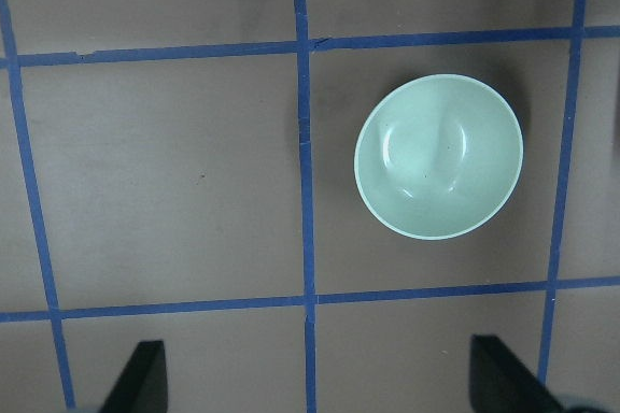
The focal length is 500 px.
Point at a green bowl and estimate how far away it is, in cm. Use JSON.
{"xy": [439, 153], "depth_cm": 44.7}
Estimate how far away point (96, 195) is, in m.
0.451
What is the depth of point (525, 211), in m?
0.468
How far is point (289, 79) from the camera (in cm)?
43.1
